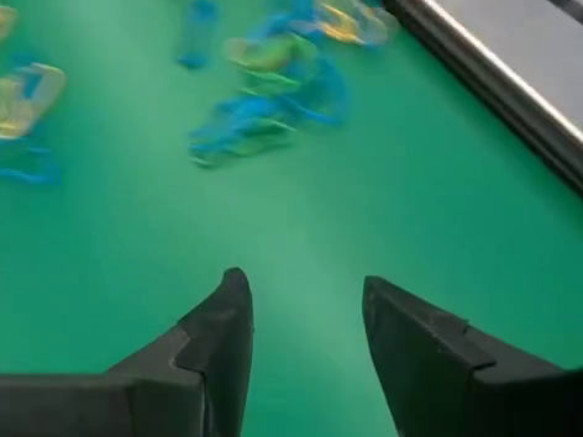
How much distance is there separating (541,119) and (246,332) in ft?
0.991

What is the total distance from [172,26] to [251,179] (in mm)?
182

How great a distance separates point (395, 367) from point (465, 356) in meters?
0.023

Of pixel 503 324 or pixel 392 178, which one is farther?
pixel 392 178

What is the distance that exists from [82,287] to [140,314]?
0.158 ft

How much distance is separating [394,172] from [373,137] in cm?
3.3

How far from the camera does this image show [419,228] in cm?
28.4

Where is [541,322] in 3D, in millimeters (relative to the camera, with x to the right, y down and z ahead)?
(156, 66, 257)

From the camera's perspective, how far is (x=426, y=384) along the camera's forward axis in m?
0.072

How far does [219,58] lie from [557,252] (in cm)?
30.1

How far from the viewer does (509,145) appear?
310 millimetres

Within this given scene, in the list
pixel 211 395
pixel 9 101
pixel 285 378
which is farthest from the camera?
pixel 9 101

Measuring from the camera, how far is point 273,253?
27.8cm

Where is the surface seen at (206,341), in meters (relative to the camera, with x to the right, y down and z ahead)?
(-0.014, 0.021, 0.067)

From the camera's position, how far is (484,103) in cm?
32.6

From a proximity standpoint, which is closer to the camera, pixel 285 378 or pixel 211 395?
pixel 211 395

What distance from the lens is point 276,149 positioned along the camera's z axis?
1.023 feet

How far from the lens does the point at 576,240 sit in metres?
0.279

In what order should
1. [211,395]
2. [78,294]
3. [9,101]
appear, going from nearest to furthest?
[211,395] < [78,294] < [9,101]

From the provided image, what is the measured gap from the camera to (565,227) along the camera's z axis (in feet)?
0.926

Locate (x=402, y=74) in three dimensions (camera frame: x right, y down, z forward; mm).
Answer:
(91, -120, 339)

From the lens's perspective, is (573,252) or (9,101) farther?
(9,101)

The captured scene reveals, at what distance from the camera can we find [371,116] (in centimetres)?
32.3
